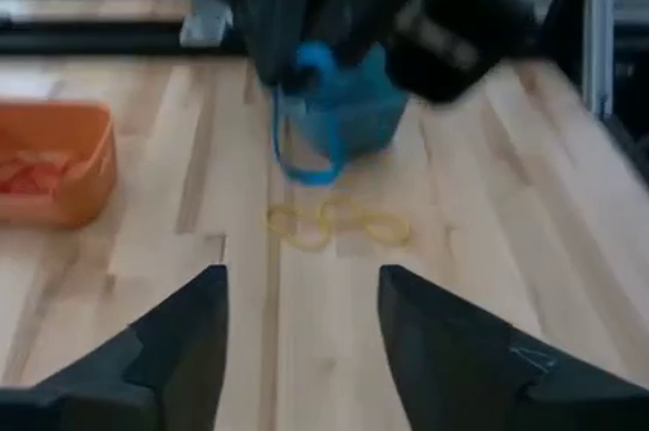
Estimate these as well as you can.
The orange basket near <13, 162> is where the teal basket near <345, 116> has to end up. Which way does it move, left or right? Left
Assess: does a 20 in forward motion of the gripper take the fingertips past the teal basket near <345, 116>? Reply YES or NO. YES
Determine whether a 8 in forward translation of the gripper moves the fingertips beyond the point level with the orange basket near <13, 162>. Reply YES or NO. NO
